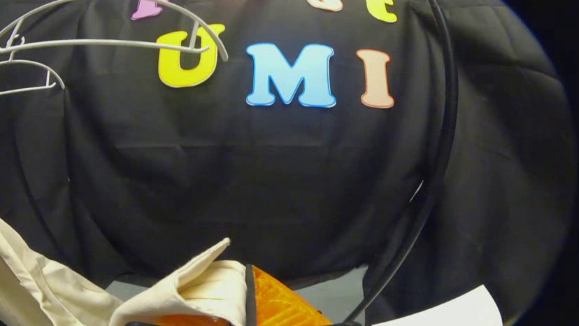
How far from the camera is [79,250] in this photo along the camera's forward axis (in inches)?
28.19

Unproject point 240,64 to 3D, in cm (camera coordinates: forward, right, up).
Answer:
(78.2, -17.2, 43.6)

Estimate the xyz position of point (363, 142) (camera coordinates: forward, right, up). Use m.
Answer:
(0.971, 0.338, 0.106)

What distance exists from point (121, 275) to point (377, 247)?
1545mm

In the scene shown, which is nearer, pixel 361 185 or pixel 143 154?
pixel 143 154

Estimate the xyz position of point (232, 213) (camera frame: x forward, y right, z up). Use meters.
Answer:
(0.920, -0.241, -0.249)

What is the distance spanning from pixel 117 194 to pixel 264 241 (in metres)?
0.736

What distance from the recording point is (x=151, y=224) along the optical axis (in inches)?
33.53

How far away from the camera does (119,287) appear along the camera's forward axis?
82.1 cm

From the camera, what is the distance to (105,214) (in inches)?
30.61

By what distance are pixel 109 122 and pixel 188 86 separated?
407mm

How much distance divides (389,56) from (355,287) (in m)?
1.445

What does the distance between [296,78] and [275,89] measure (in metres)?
0.100

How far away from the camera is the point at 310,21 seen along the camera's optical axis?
0.803 meters

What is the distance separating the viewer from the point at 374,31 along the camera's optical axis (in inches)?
33.70

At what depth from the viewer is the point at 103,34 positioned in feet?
2.169

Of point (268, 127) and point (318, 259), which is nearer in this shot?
point (268, 127)

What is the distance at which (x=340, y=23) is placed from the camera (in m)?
0.832

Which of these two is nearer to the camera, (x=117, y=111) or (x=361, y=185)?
(x=117, y=111)

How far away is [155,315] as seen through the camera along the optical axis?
7.0cm

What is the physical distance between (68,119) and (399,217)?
1850 mm
